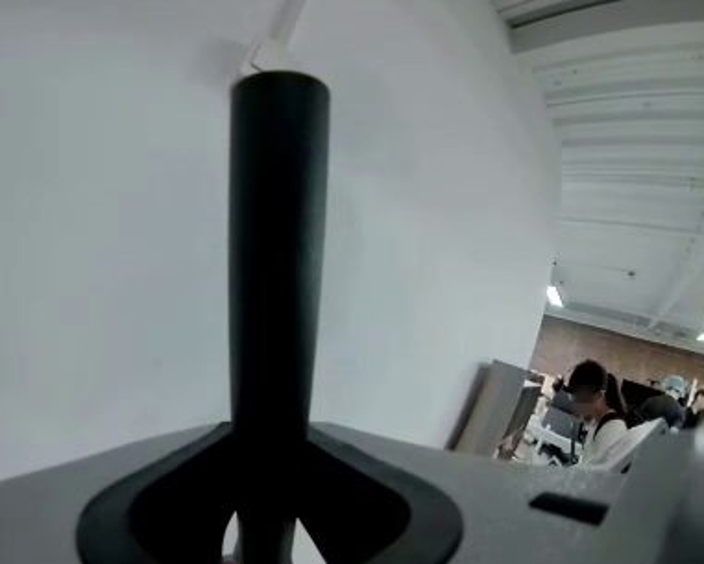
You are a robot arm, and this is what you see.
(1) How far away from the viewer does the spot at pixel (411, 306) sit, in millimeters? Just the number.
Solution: 684
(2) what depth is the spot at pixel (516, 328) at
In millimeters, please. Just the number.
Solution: 1362
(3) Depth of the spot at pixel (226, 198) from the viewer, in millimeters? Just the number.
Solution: 356
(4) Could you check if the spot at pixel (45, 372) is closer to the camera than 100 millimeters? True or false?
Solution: false
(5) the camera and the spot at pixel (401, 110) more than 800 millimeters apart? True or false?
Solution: false
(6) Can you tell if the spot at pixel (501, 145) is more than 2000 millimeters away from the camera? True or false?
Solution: false
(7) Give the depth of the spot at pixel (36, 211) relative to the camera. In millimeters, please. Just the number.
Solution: 185
